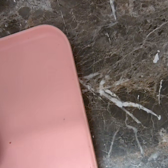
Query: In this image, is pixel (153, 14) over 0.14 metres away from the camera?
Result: Yes
